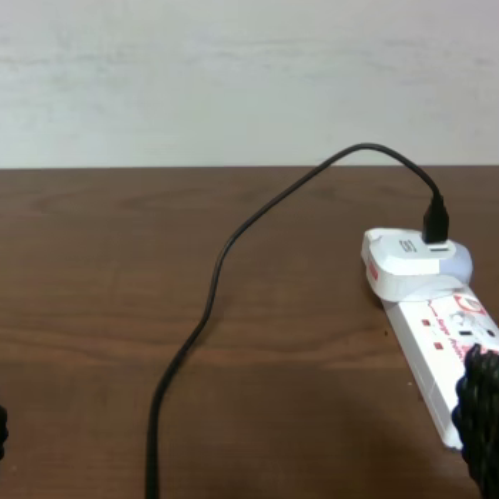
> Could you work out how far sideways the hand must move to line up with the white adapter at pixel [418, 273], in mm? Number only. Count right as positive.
+137
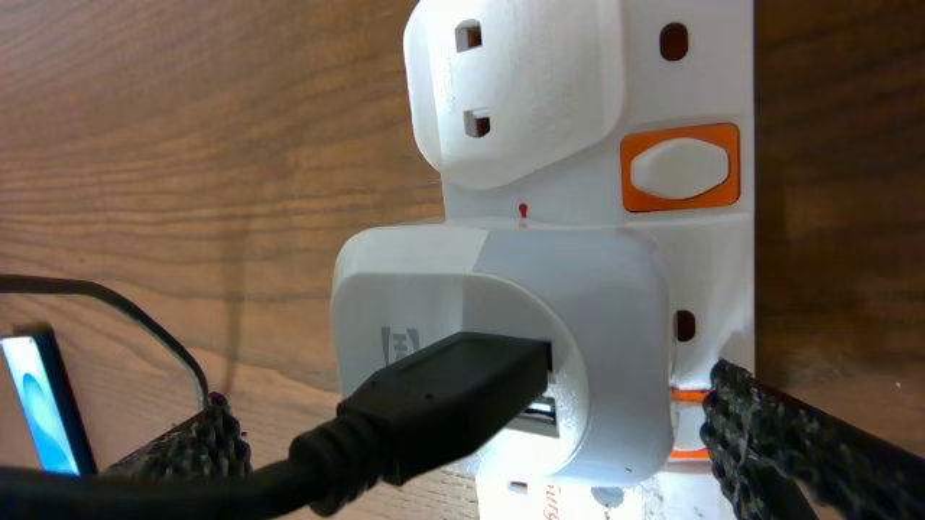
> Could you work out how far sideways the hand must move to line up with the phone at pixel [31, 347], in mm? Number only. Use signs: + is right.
-288
